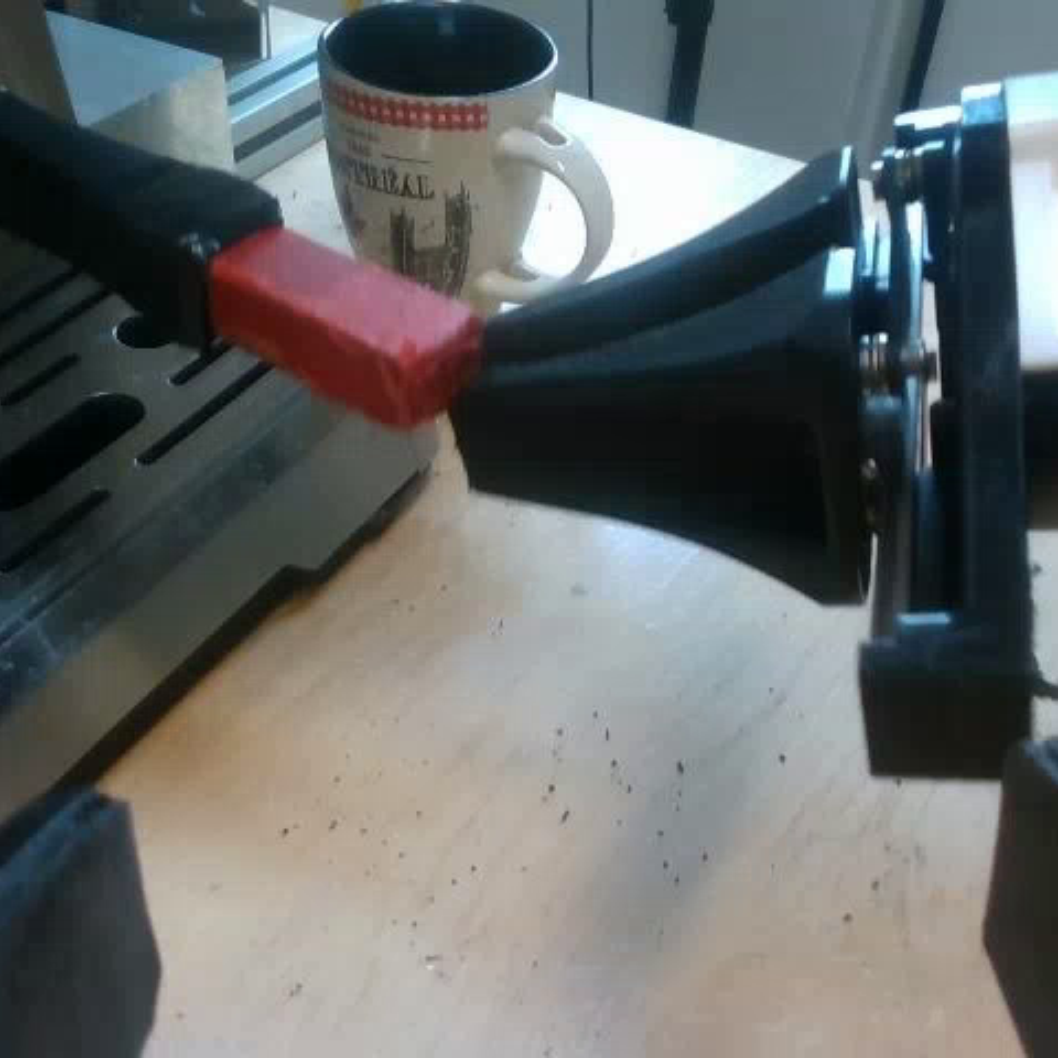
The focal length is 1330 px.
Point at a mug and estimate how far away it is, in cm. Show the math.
Pixel: (444, 137)
Endpoints: (334, 174), (566, 133)
Span in the image = √((566 - 334)² + (174 - 133)²) = 236 px
Actual span ≈ 8.0 cm
Distance from the camera = focal length · actual span / span in the image = 1330 · 8.0 / 236 = 45.1 cm
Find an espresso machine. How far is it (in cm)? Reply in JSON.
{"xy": [56, 501], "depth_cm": 33.4}
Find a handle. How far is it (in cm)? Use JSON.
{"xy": [131, 214], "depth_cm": 25.9}
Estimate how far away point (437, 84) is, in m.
0.491
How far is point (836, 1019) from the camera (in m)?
0.304
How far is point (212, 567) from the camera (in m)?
0.347
